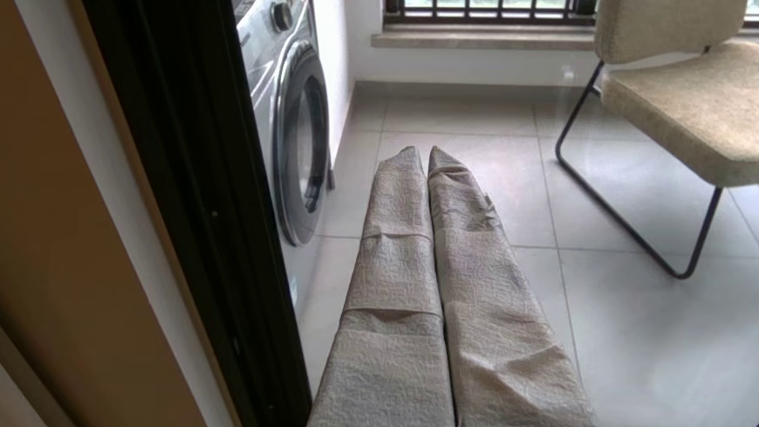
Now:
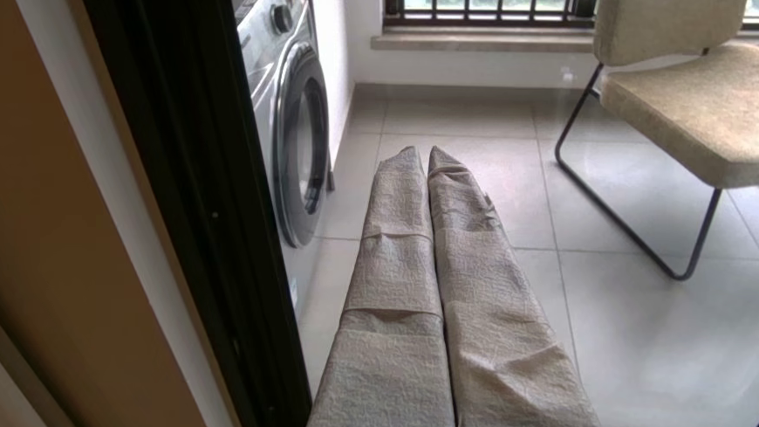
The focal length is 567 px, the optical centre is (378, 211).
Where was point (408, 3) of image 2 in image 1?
[409, 1]
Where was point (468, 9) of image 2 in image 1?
[468, 6]
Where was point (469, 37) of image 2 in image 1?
[470, 34]
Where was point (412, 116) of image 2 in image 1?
[412, 114]
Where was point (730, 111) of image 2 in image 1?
[731, 109]
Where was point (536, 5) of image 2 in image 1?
[536, 3]
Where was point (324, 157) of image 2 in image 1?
[325, 155]
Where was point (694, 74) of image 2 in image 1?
[695, 72]
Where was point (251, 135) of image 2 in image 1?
[251, 134]
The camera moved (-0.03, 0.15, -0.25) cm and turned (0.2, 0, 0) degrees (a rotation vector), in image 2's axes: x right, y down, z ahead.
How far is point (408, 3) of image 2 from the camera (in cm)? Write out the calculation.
In image 1: (409, 1)
Lens distortion: small
With the camera's turn undone = (409, 1) rotated by (-0.2, 0, 0) degrees = (409, 3)
Parallax in x = 409 - 408 = 1 px, too small to triangulate
Depth ≈ 213.8 cm
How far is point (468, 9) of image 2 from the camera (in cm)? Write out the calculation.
In image 1: (468, 6)
Lens distortion: small
With the camera's turn undone = (468, 6) rotated by (-0.2, 0, 0) degrees = (468, 8)
Parallax in y = 8 - 9 = -1 px, too small to triangulate
Depth ≈ 212.7 cm
